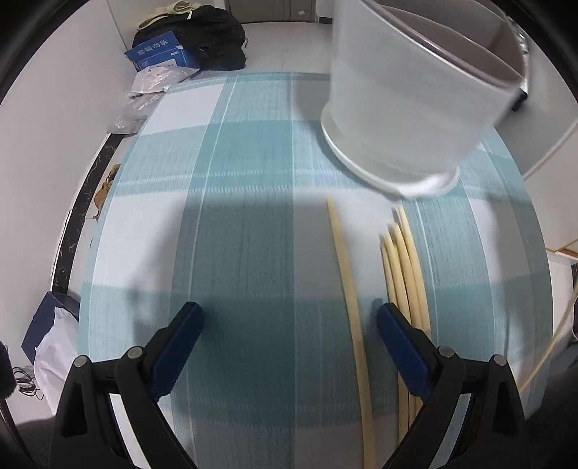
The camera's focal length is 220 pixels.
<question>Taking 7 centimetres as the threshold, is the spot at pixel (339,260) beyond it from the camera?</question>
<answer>Yes</answer>
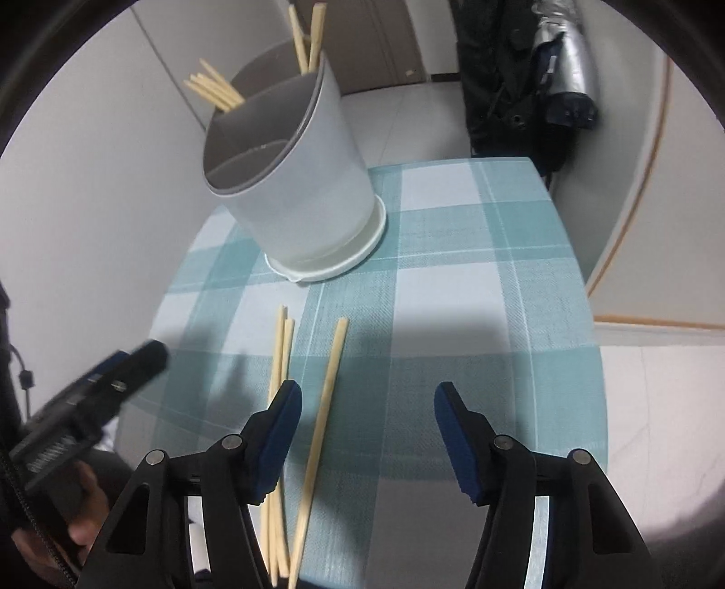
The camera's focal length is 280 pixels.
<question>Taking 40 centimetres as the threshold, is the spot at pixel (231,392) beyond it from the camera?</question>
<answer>No</answer>
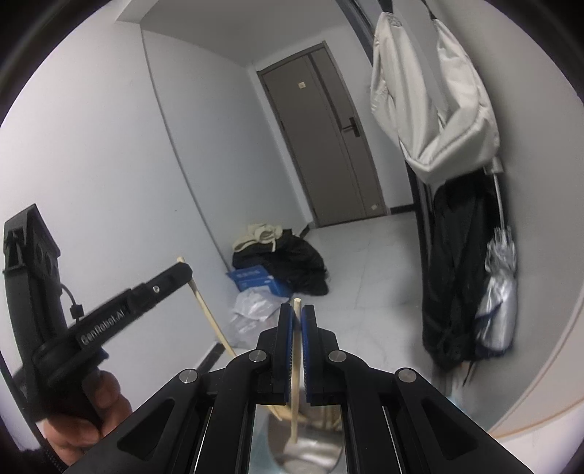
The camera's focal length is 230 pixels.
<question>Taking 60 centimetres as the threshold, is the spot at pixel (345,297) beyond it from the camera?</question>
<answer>Yes</answer>
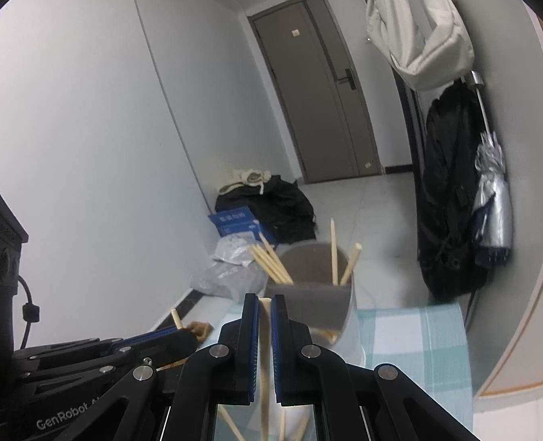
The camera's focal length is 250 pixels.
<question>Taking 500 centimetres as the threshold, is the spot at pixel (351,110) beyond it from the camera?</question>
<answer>No</answer>
